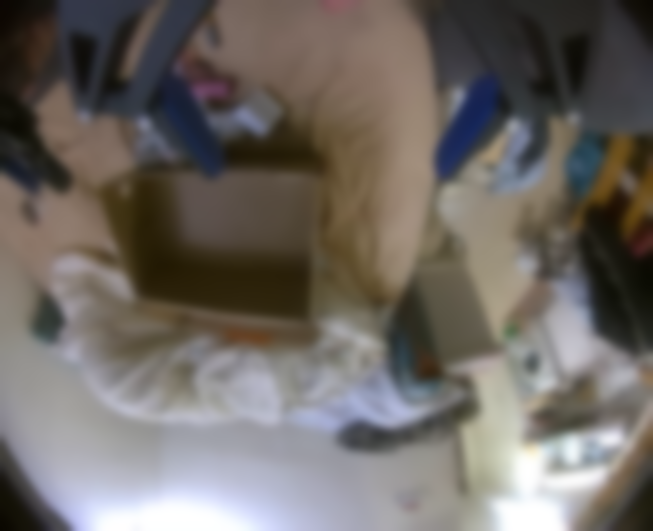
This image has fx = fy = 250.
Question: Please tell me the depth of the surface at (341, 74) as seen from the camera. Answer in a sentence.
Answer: The camera sees the surface at (341, 74) at a depth of 8.7 inches.

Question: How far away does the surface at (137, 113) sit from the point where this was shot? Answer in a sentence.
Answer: The camera is separated from the surface at (137, 113) by 2.1 inches.

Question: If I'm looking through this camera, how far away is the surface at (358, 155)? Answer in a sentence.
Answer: The picture puts the surface at (358, 155) at a depth of 11.8 inches.

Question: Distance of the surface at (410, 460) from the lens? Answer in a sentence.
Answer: The camera sees the surface at (410, 460) at a depth of 46.3 inches.

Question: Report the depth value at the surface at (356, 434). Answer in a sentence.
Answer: In camera coordinates, the surface at (356, 434) has a depth of 30.6 inches.

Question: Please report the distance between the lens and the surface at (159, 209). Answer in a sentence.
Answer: The range from the camera to the surface at (159, 209) is 13.1 inches.

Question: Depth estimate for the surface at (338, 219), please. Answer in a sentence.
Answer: Seen from the camera, the surface at (338, 219) lies at a depth of 14.9 inches.

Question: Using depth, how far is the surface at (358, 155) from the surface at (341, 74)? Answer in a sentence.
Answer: A string stretched from the surface at (358, 155) to the surface at (341, 74) would measure 4.2 inches.

